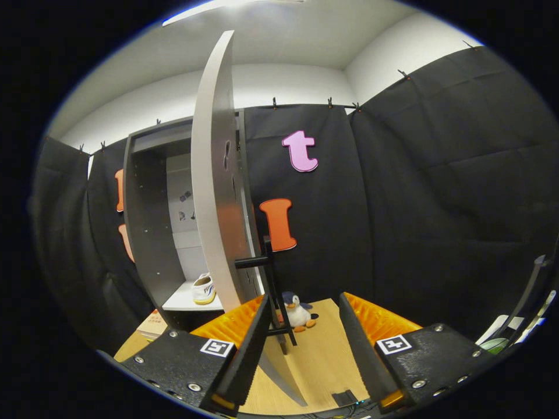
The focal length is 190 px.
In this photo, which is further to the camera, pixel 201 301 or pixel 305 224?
pixel 305 224

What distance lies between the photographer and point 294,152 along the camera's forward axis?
3.449ft

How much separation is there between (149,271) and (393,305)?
1.287 meters

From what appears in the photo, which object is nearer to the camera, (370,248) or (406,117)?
(406,117)

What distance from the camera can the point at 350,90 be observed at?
1380mm

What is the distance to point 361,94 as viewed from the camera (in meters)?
1.298

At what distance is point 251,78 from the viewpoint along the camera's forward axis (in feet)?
4.145

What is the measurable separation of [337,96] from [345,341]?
189.7 cm

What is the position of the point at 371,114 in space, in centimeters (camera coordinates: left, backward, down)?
(-55.9, -97.9, -71.5)

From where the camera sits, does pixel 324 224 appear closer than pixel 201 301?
No

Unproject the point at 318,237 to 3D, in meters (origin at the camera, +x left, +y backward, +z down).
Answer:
(-0.214, -1.020, 0.174)

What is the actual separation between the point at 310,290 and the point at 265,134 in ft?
3.530

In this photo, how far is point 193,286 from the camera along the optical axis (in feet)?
1.591

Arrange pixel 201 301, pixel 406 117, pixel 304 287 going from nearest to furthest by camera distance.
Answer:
pixel 201 301 < pixel 406 117 < pixel 304 287

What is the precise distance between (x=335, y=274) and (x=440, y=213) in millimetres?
690

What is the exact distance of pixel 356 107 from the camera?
1095 millimetres

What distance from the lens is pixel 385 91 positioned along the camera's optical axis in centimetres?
79.1

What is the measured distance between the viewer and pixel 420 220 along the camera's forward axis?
29.14 inches

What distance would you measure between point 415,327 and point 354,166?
1132 mm

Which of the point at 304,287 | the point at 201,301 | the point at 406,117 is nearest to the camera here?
the point at 201,301

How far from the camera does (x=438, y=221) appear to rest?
0.631 metres

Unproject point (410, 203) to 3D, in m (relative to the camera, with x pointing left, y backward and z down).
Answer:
(-0.659, -0.803, -0.043)

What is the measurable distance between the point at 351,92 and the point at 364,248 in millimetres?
1592
